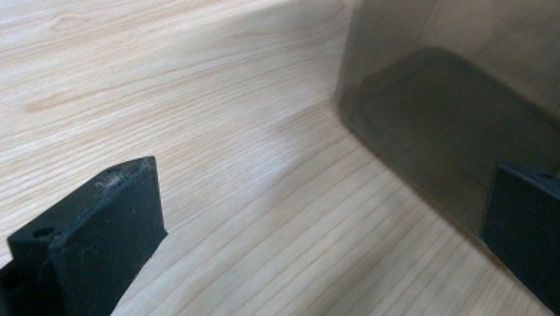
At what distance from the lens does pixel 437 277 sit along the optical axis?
0.132m

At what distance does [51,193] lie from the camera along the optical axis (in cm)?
13.3

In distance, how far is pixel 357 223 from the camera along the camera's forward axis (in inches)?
5.59

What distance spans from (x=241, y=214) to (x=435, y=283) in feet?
0.278

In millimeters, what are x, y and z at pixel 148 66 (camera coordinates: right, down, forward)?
(-73, -50, 183)

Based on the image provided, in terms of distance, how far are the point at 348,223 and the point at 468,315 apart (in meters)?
0.058

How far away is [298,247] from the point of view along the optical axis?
13.3cm

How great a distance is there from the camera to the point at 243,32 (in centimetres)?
21.3

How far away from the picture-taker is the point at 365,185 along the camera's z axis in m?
0.154

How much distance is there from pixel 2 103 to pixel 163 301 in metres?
0.124

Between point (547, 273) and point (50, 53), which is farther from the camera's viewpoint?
point (50, 53)

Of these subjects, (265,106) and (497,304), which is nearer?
(497,304)

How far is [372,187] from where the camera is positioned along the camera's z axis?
6.07 inches

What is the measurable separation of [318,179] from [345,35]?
12.5cm

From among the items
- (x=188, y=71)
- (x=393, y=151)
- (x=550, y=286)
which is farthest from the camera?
(x=188, y=71)

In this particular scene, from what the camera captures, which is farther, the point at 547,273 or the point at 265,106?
the point at 265,106

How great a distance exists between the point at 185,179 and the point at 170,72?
2.79 inches

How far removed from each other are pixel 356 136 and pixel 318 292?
0.083 metres

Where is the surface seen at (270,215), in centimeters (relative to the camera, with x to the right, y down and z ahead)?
(-0.4, 2.5, 13.9)

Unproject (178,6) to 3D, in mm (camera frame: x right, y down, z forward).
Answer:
(-68, -101, 221)

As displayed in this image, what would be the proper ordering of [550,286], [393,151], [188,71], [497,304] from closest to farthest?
[550,286], [497,304], [393,151], [188,71]

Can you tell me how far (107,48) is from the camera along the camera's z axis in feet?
0.614

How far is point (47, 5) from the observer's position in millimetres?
203
